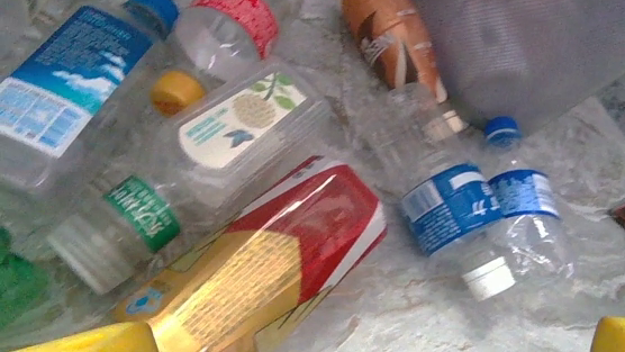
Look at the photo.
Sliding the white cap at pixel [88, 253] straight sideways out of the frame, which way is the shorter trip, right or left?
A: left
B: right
A: left

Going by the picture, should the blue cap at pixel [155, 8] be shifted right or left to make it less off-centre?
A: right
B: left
A: right

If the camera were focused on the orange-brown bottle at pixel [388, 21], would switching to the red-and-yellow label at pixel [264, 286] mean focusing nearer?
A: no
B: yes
B: yes

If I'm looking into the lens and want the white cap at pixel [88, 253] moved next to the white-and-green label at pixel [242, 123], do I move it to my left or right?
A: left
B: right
A: left

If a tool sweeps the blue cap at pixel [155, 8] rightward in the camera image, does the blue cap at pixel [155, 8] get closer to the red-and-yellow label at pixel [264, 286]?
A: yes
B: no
A: yes

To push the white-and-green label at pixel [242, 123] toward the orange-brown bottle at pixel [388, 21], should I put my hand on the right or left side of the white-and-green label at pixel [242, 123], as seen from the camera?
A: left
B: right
A: left

